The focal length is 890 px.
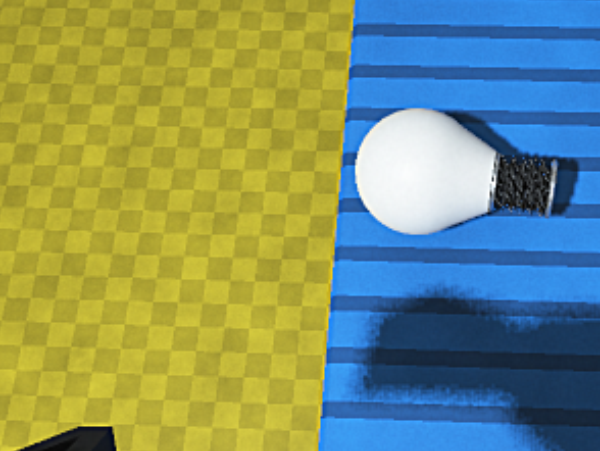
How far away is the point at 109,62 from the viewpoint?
1308 mm

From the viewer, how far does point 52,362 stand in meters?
1.136

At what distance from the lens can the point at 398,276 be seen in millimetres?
256

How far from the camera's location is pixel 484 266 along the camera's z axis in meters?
0.253

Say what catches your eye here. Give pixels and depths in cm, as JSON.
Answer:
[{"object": "bulb", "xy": [441, 174], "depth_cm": 23.2}]

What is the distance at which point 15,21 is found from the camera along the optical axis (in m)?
1.360

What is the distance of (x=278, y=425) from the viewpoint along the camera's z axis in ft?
3.463
